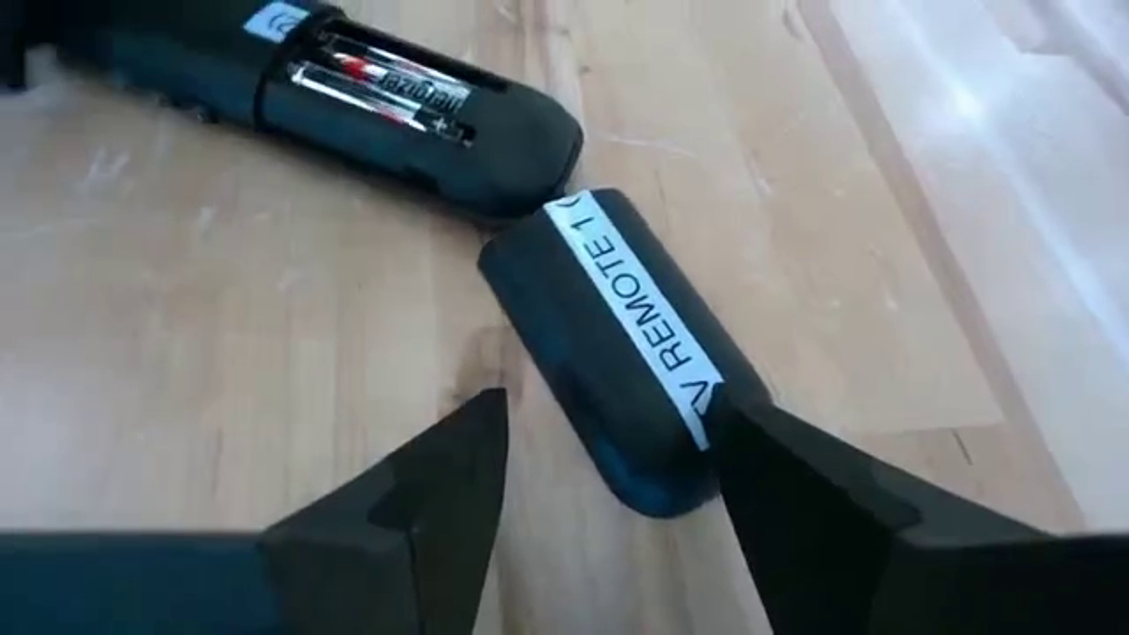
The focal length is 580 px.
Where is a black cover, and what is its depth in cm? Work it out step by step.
Position in the image: (607, 353)
Edge pixels: (536, 211), (717, 482)
Span in the image = sqrt((717 - 536)^2 + (482 - 211)^2) = 326 px
Actual span ≈ 6.4 cm
Distance = focal length * actual span / span in the image = 580 * 6.4 / 326 = 11.4 cm
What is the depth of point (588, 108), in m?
0.152
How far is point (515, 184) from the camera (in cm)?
12.1
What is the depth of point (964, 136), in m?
0.170
